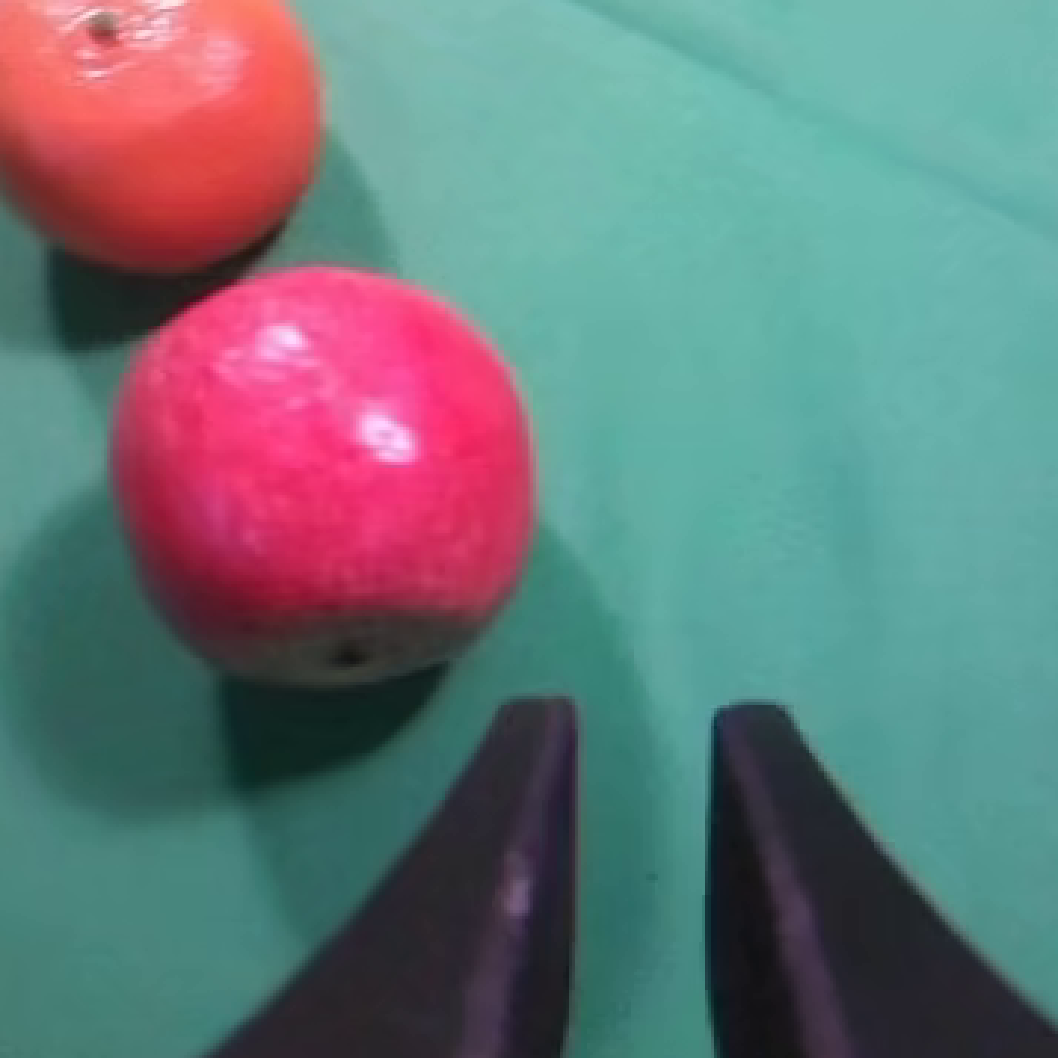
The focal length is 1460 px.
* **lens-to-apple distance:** 24.5 cm
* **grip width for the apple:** 7.5 cm
